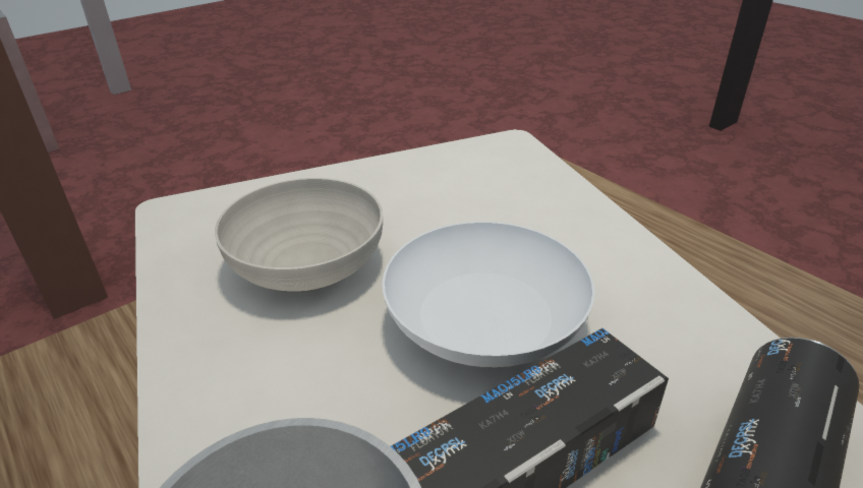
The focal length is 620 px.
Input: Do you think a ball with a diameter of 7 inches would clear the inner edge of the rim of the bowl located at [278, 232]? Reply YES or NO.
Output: NO.
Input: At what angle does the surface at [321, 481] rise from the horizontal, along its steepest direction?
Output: 85°.
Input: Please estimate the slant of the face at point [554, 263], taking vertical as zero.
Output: 36°.
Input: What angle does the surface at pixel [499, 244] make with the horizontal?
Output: 53°.
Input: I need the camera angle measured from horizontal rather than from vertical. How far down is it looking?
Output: 36°.
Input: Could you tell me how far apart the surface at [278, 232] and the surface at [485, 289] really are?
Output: 7 inches.
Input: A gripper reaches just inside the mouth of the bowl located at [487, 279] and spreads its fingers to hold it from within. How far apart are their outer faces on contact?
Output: 5 inches.
